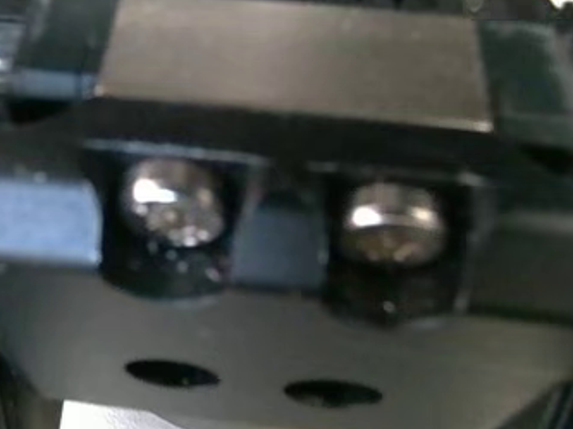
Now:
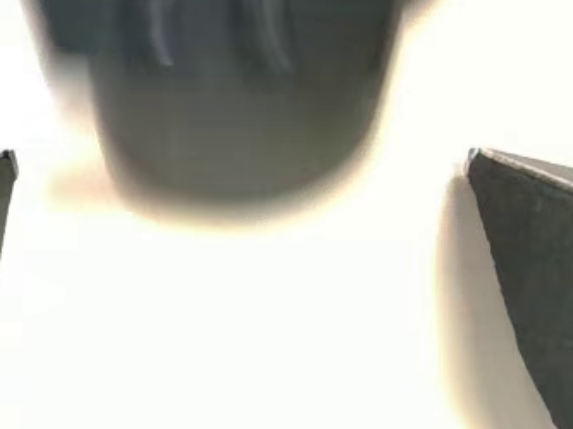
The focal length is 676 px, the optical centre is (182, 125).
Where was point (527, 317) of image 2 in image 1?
on the gripper
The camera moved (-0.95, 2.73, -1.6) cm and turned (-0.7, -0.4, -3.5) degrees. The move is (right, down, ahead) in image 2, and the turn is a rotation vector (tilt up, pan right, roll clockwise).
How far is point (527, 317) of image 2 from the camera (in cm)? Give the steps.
Same point in image 1: it moves with the camera, so can't triangulate
Depth ≈ 8.6 cm
